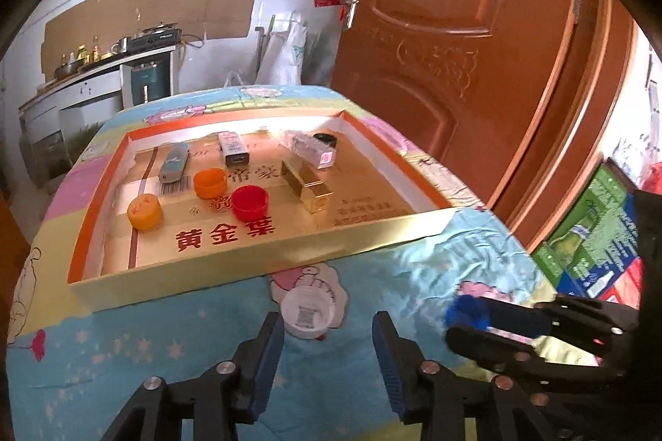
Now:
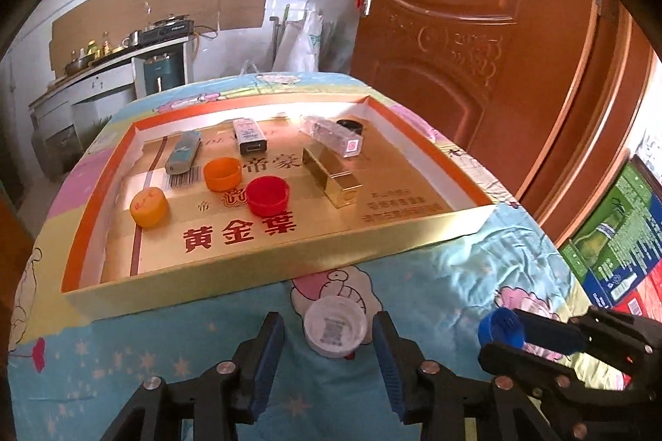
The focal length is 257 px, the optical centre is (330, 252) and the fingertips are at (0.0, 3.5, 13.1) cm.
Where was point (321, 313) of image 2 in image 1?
[296, 301]
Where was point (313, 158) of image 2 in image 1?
[290, 170]
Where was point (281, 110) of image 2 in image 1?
[262, 124]
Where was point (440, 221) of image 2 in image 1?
[401, 223]
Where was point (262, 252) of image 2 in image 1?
[245, 251]
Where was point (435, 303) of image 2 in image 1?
[397, 294]
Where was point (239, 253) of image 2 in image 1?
[225, 252]
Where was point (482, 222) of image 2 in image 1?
[444, 224]
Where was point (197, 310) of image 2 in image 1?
[189, 300]
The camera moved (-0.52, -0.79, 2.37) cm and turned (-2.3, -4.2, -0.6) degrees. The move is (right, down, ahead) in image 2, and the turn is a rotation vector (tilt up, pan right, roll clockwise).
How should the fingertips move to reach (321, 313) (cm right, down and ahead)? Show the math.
Match in image 1: (296, 301)
Lens distortion: small
Corrected for the turn = (296, 301) rotated by (2.3, 4.2, 0.6) degrees = (315, 290)
Shift in y = 290 - 313 = -23 px
Pixels from centre = 290 - 252 = 38 px
Depth = (focal length * move down - pixels from centre * move ahead) / shift = (257 * (-0.79) - 38 * 2.37) / (-23) = (-203.03 - 90.06) / (-23) = -293.09 / (-23) = 12.7 cm
Right of the camera = (x - centre x) * depth / focal length = (321 - 330) * 12.7 / 257 = -0.4 cm
Down from the camera = (y - centre y) * depth / focal length = (313 - 252) * 12.7 / 257 = 3.0 cm
Offset = (right, down, depth) - fingertips = (-0.4, 3.0, 12.7) - (0.0, 3.5, 13.1) = (-0.4, -0.5, -0.4) cm
Would closing now pinch that exact spot? yes
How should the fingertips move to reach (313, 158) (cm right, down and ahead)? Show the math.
Match in image 1: (290, 170)
Lens distortion: small
Corrected for the turn = (290, 170) rotated by (2.3, 4.2, 0.6) degrees = (310, 159)
Shift in x = 310 - 313 = -3 px, too small to triangulate
Depth by eye: about 18.8 cm
Right of the camera: about -1.3 cm
Down from the camera: about -7.2 cm
Offset = (right, down, depth) - fingertips = (-1.3, -7.2, 18.8) - (0.0, 3.5, 13.1) = (-1.3, -10.7, 5.7) cm
Would closing now pinch that exact spot? no
